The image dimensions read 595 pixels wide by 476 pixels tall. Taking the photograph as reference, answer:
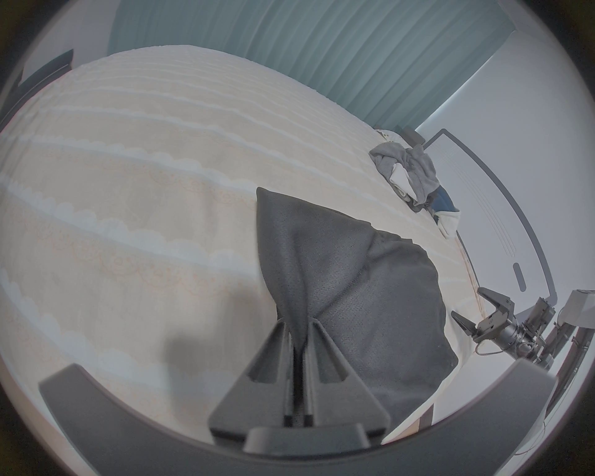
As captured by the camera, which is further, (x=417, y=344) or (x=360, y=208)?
(x=360, y=208)

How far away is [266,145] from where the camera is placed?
19.4cm

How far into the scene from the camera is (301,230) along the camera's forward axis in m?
0.134

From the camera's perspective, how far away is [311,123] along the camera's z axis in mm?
333

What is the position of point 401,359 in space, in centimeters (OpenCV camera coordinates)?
(11.0, 12.6, 12.4)

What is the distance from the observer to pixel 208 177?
12.8cm

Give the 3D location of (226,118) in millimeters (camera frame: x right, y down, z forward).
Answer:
(-99, -170, 185)

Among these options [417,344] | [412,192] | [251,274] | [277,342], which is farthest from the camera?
[412,192]

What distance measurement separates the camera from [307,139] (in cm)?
26.7

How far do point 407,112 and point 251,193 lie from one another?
74.77 inches

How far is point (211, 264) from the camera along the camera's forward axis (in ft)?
0.322

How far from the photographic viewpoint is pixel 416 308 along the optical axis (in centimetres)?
16.3

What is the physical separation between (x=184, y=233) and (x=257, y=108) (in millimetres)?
280

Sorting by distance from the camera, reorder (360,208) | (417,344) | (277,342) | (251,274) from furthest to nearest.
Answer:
(360,208) > (417,344) > (251,274) > (277,342)

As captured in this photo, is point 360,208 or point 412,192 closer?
point 360,208

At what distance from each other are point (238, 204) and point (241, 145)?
93mm

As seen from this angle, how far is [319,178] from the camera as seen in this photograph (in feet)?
0.701

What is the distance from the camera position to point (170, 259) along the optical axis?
0.280 ft

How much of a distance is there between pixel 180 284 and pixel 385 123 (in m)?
1.932

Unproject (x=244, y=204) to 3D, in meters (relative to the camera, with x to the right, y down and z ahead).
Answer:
(-0.045, -0.029, 0.133)

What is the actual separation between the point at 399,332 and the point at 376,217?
6.82 inches

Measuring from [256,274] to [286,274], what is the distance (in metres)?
0.022

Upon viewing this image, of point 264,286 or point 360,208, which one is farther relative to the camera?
point 360,208
